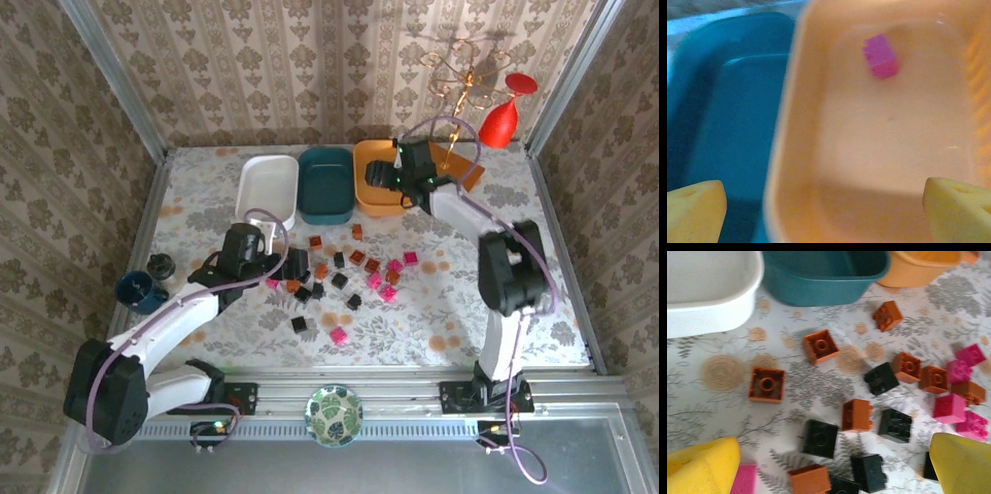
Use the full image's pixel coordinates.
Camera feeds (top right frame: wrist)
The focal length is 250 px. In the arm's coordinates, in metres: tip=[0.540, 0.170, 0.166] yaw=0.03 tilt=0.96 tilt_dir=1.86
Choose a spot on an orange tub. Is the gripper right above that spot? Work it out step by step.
Orange tub: at (782, 154)
Going straight down, the gripper lands at: (881, 209)
Error right in the image: about -0.062 m
Error up in the image: about 0.039 m
Image right, in the arm's axes = (cos(yaw), sin(yaw)) = (cos(0.03), sin(0.03)) = (1.000, 0.030)
Image up, in the arm's axes = (-sin(yaw), cos(yaw)) = (-0.030, 1.000)
Move = error right * image right + error up * image up = -0.062 * (1.000, 0.030) + 0.039 * (-0.030, 1.000) = (-0.063, 0.037) m
Target = tip + move = (0.540, 0.170) + (-0.063, 0.037) = (0.477, 0.207) m
Distance to move = sqrt((-0.063)^2 + 0.037^2) = 0.073 m
Lined up (within 0.02 m)? 0.073 >= 0.02, so no
